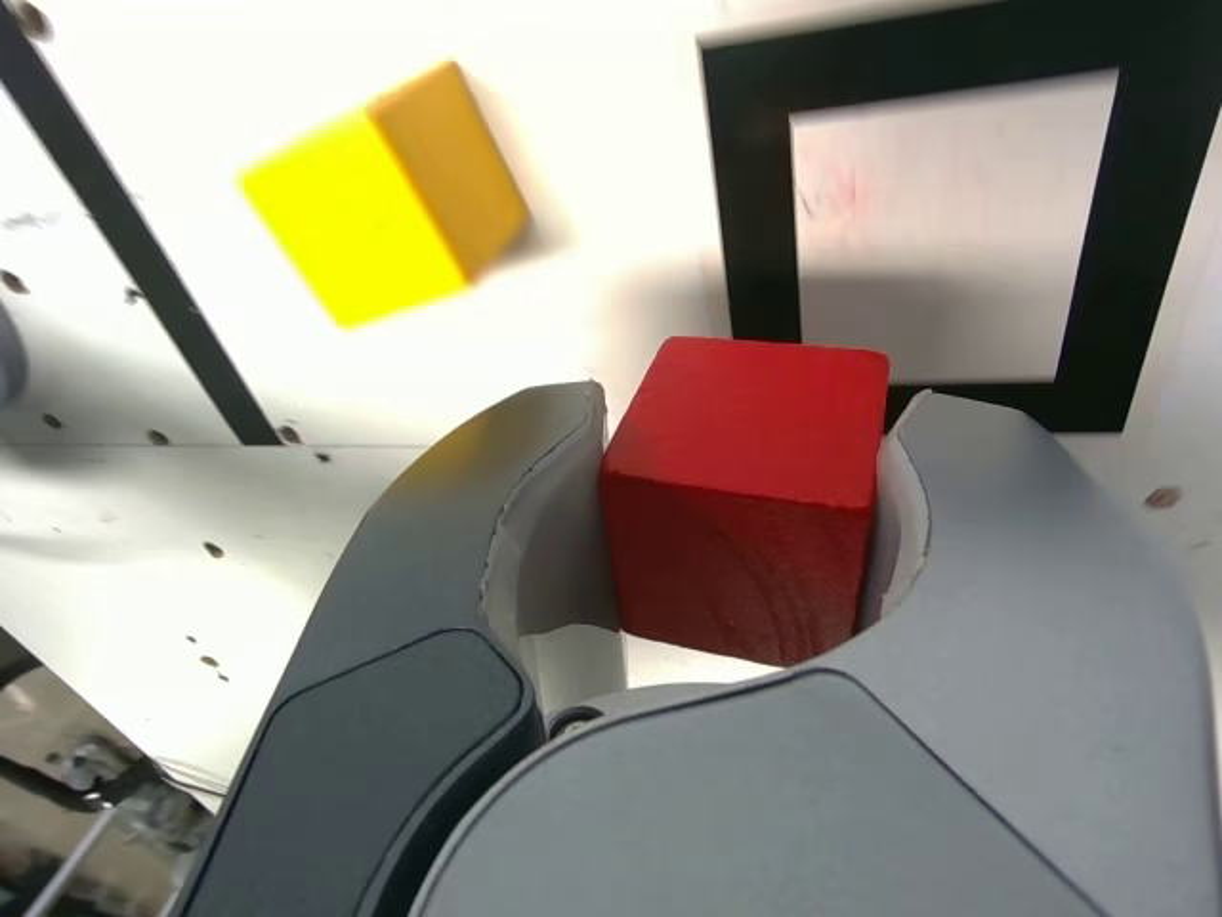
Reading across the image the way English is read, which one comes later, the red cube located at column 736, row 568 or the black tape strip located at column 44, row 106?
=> the red cube
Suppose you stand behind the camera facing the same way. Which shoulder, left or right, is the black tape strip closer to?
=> left
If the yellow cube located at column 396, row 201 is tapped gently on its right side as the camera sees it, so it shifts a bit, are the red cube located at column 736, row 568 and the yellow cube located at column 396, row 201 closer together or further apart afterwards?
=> further apart
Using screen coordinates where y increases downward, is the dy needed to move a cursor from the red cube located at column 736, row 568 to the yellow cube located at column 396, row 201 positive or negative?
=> negative
